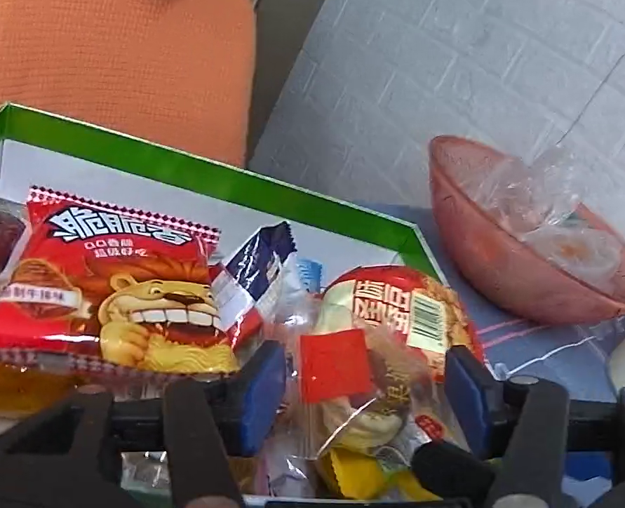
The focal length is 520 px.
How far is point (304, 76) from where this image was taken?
96.5cm

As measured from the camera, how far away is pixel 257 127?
1.069 m

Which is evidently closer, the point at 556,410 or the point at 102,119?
the point at 556,410

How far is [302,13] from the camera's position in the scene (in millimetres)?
930

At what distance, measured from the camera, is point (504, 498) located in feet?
0.199

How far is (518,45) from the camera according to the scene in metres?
0.596

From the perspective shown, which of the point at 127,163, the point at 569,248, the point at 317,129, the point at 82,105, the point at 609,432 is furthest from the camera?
the point at 317,129

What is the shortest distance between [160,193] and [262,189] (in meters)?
0.060

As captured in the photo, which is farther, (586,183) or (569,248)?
(586,183)

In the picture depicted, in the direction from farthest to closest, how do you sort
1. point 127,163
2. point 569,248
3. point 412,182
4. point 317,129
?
point 317,129 → point 412,182 → point 569,248 → point 127,163

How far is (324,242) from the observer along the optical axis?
326mm

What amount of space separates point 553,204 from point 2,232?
391 mm

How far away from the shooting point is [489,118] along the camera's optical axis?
636mm

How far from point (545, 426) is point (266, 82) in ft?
3.296

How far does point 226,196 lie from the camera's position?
0.983ft

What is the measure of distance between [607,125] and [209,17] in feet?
1.553

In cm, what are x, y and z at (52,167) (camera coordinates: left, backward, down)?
(15.0, -27.0, -4.7)

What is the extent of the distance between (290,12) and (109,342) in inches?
35.95

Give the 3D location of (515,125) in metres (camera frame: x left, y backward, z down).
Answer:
(-0.251, -0.604, -0.161)

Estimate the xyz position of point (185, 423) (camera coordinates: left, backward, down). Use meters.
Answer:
(0.022, -0.083, 0.028)

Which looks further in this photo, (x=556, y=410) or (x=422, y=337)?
(x=422, y=337)

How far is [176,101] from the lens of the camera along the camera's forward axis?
1.857 ft
